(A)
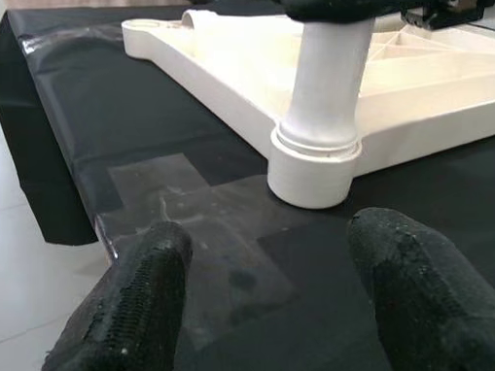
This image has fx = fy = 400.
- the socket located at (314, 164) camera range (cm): 22.2
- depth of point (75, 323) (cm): 6.5
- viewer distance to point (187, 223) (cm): 23.1
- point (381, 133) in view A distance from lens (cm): 25.7
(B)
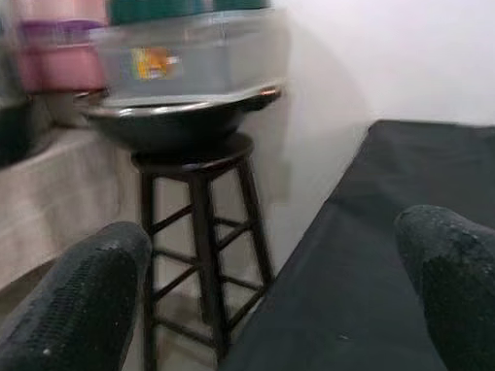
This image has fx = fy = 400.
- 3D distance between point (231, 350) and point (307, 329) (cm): 5.4
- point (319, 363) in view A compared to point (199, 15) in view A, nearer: point (319, 363) in view A
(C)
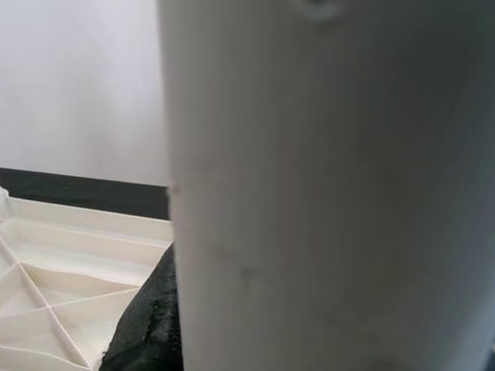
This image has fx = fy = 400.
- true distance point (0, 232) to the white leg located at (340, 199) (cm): 50.8
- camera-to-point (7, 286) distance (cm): 39.0
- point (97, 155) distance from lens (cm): 81.1
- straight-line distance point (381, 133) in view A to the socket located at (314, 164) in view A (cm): 6.4
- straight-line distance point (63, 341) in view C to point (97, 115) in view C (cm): 53.9
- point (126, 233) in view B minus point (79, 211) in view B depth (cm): -78.5
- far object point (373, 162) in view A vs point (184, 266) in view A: point (373, 162) in view A
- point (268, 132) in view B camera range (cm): 80.9
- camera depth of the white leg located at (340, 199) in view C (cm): 4.8
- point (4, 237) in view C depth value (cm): 45.1
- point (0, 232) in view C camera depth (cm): 45.6
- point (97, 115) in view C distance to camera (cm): 77.8
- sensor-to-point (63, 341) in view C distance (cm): 33.3
